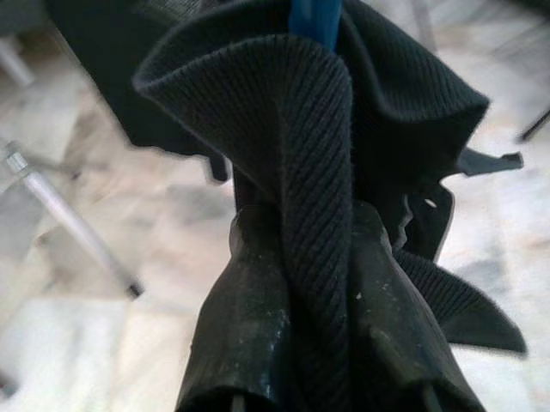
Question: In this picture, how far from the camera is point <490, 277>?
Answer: 0.764 m

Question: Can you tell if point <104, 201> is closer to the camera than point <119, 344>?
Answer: No

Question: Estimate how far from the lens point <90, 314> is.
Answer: 0.776 m

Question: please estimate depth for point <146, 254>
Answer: 0.837 m

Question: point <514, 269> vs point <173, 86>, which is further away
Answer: Point <514, 269>

